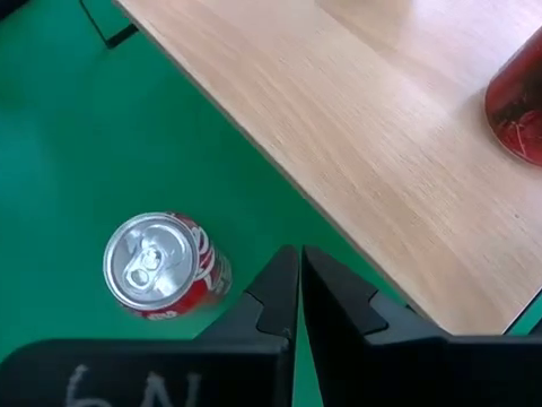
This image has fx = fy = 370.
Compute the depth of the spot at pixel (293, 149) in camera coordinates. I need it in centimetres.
19.7 centimetres
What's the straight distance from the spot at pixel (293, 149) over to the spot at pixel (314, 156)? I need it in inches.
0.5 inches
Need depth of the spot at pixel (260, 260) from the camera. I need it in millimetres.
327 millimetres
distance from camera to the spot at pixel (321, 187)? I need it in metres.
0.191 metres
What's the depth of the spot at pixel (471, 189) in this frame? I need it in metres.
0.189 metres
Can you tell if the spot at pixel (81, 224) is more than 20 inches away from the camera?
No
